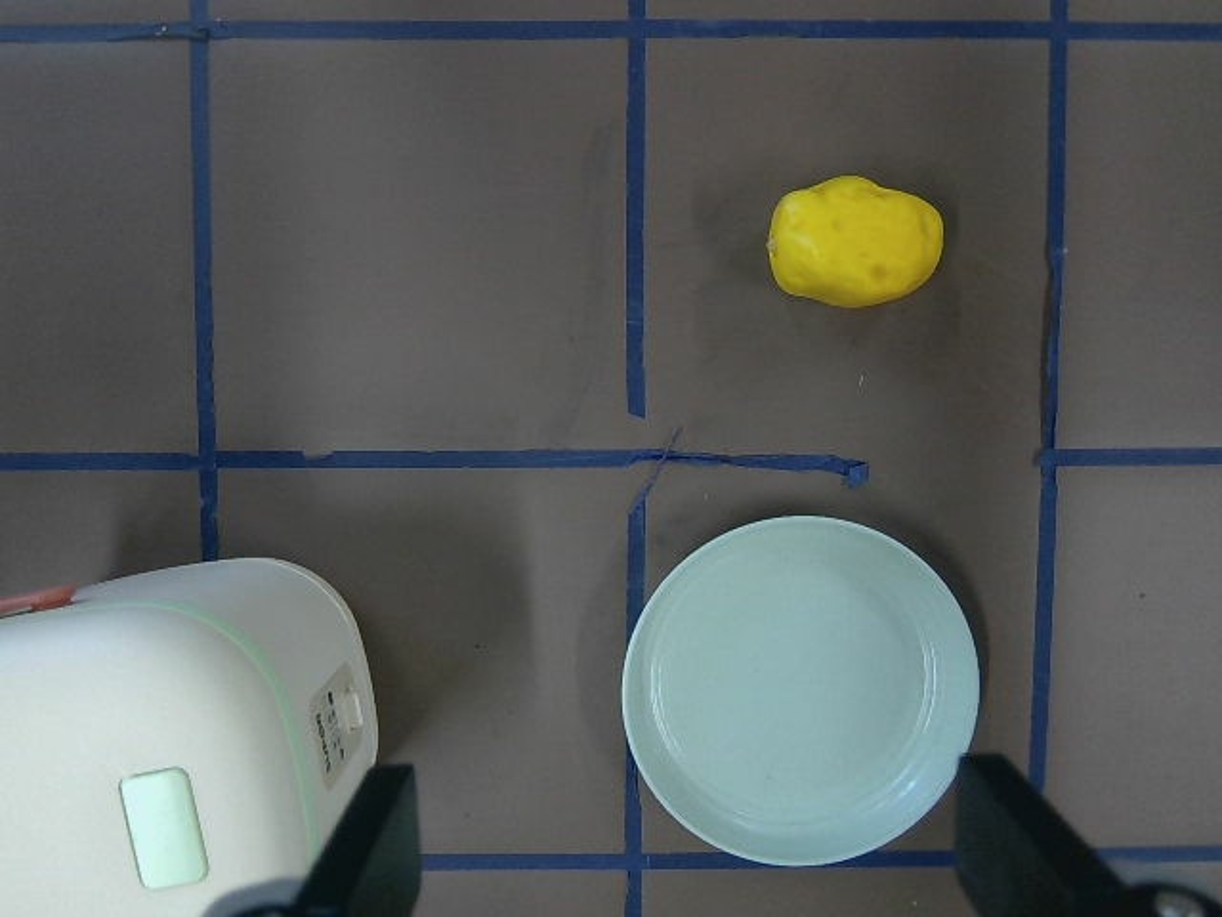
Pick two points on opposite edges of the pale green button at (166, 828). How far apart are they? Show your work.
Actual span ≈ 2.5 cm
Edge pixels: (131, 836), (196, 822)
Span in pixels = √((196 − 131)² + (836 − 822)²) = 66 px
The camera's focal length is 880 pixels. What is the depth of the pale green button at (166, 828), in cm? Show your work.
Distance = focal length × actual span ÷ span in pixels = 880 × 2.5 ÷ 66 = 33.3 cm
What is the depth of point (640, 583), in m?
0.514
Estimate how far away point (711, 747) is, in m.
0.512
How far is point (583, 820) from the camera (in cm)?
52.3
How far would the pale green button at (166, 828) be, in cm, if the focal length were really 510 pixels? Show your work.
Distance = focal length × actual span ÷ span in pixels = 510 × 2.5 ÷ 66 = 19.3 cm
